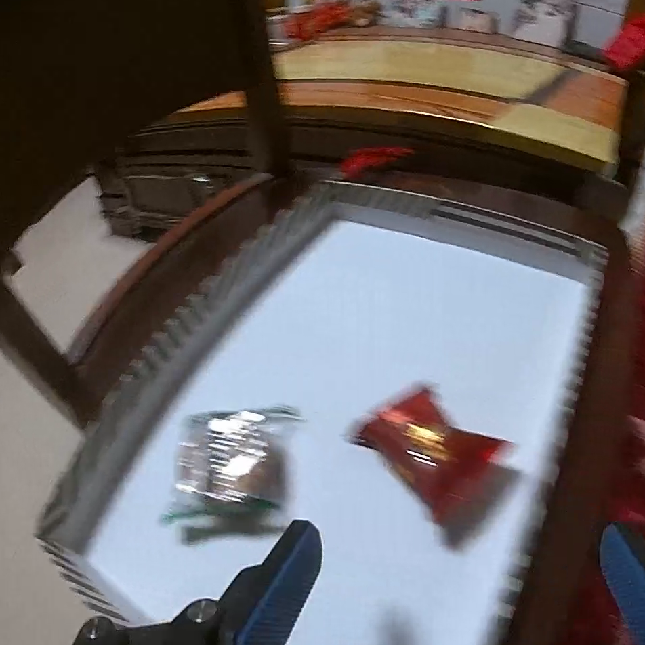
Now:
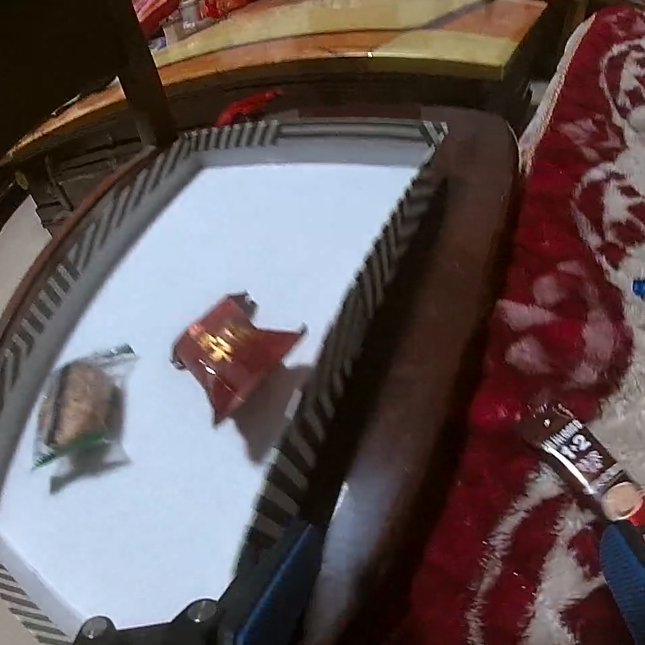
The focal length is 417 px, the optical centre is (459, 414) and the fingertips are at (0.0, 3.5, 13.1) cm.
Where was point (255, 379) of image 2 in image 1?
[474, 484]
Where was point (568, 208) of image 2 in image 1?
out of view
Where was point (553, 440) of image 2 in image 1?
out of view
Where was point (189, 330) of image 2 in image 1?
[383, 415]
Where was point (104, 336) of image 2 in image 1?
[249, 382]
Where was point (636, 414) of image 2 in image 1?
out of view
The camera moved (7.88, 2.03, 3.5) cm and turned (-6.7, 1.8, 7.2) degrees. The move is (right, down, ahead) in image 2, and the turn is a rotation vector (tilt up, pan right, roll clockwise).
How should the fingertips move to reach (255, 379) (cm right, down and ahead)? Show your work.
Same point in image 1: (474, 484)
Lens distortion: too large to triangulate
Depth ≈ 14.4 cm
Right of the camera ≈ -7.7 cm
Down from the camera ≈ -1.3 cm
From the fingertips = (right, down, depth) - fingertips = (-7.7, -1.3, 14.4) - (0.0, 3.5, 13.1) = (-7.7, -4.8, 1.3) cm
Between the fingers? no
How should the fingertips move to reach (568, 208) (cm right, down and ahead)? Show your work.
Same point in image 1: out of view, so can't triangulate
Depth ≈ 26.0 cm
Right of the camera ≈ 7.6 cm
Down from the camera ≈ -14.4 cm
From the fingertips = (right, down, depth) - fingertips = (7.6, -14.4, 26.0) - (0.0, 3.5, 13.1) = (7.6, -17.9, 12.9) cm
Between the fingers? no
